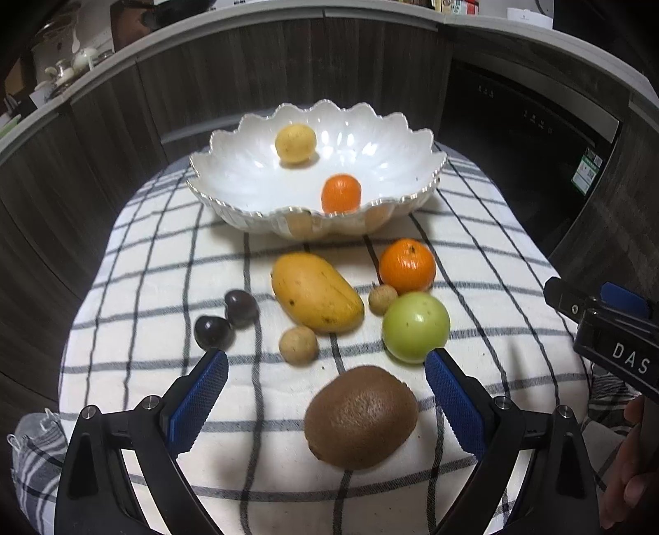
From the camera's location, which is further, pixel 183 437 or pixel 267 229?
pixel 267 229

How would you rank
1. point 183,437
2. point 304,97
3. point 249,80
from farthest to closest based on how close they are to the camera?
point 304,97, point 249,80, point 183,437

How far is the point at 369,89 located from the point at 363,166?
1.843ft

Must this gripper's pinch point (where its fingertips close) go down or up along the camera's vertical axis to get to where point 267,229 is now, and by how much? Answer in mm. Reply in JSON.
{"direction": "up", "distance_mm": 76}

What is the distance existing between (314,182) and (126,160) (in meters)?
0.893

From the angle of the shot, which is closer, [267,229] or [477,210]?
[267,229]

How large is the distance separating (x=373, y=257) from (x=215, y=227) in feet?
0.574

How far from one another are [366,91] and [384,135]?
1.708ft

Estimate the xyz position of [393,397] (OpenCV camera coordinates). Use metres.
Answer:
(0.034, 0.060, 0.115)

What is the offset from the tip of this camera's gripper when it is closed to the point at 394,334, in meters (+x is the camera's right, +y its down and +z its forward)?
(0.044, 0.000, 0.024)

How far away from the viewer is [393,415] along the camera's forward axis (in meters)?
0.109

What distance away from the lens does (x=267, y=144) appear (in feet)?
1.051

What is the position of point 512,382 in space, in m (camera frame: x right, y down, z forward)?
(0.151, 0.083, 0.152)

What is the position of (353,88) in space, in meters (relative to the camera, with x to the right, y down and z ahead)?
(0.085, -0.605, 0.628)

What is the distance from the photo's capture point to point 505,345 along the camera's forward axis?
17.1 centimetres

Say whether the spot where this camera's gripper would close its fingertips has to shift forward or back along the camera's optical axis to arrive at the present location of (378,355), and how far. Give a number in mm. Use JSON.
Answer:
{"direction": "forward", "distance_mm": 46}

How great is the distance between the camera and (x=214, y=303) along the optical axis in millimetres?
204

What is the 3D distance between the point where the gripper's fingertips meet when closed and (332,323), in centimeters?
4.1

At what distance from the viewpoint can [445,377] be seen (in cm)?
8.8

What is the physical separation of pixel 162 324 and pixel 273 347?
0.108 metres

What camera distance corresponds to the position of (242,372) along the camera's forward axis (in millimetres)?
168

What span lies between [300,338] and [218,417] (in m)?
0.084

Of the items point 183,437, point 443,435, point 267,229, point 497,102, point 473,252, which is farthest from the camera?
point 497,102

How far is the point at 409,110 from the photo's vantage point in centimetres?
69.6

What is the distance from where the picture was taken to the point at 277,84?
0.592m

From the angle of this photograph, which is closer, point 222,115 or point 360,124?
point 360,124

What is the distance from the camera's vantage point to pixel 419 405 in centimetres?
15.1
